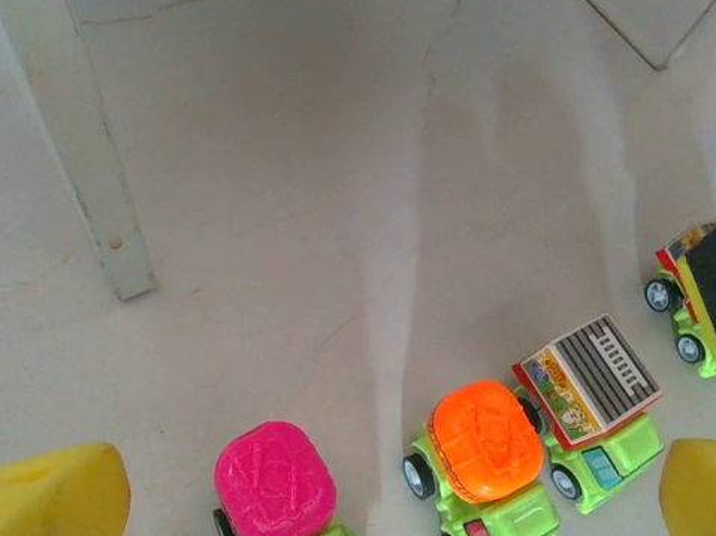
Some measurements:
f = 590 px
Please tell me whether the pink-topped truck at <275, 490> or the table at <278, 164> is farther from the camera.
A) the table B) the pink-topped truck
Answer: A) the table
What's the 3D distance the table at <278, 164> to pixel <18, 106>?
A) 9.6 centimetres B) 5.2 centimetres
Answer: A) 9.6 centimetres
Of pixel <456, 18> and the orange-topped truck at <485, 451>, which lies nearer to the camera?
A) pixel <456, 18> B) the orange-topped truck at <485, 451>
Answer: B) the orange-topped truck at <485, 451>
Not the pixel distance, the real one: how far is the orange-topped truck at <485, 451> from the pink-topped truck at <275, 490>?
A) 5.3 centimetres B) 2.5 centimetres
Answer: A) 5.3 centimetres
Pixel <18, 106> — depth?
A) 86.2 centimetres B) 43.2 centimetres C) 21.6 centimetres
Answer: C) 21.6 centimetres
